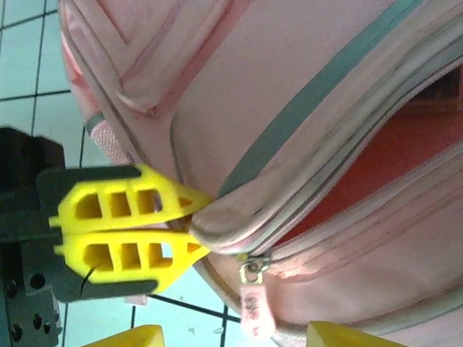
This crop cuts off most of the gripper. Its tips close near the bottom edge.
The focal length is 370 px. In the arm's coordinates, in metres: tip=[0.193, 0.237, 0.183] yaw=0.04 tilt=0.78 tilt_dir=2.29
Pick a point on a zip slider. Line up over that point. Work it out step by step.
Zip slider: pixel (257, 321)
Going straight down, the gripper lands at: (315, 310)
Error right in the picture: about -0.019 m
Error up in the picture: about -0.003 m
Picture right, in the arm's axes = (cos(yaw), sin(yaw)) = (cos(0.04), sin(0.04)) = (0.999, 0.040)
Picture up, in the arm's axes = (-sin(yaw), cos(yaw)) = (-0.040, 0.999)
Move = error right * picture right + error up * picture up = -0.019 * (0.999, 0.040) + (-0.003) * (-0.040, 0.999) = (-0.019, -0.004) m
Target = tip + move = (0.193, 0.237) + (-0.019, -0.004) = (0.174, 0.233) m
Length of the move = sqrt((-0.019)^2 + (-0.004)^2) = 0.019 m
Lined up before moving (within 0.02 m)? 0.019 < 0.02, so yes
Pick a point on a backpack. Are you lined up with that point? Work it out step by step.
Backpack: pixel (366, 218)
Going straight down, the gripper lands at: (315, 310)
Error right in the picture: about 0.021 m
Error up in the picture: about 0.034 m
Picture right, in the arm's axes = (cos(yaw), sin(yaw)) = (cos(0.04), sin(0.04)) = (0.999, 0.040)
Picture up, in the arm's axes = (-sin(yaw), cos(yaw)) = (-0.040, 0.999)
Move = error right * picture right + error up * picture up = 0.021 * (0.999, 0.040) + 0.034 * (-0.040, 0.999) = (0.020, 0.035) m
Target = tip + move = (0.193, 0.237) + (0.020, 0.035) = (0.213, 0.272) m
Length of the move = sqrt(0.020^2 + 0.035^2) = 0.040 m
Lined up (within 0.02 m)? 0.040 >= 0.02, so no
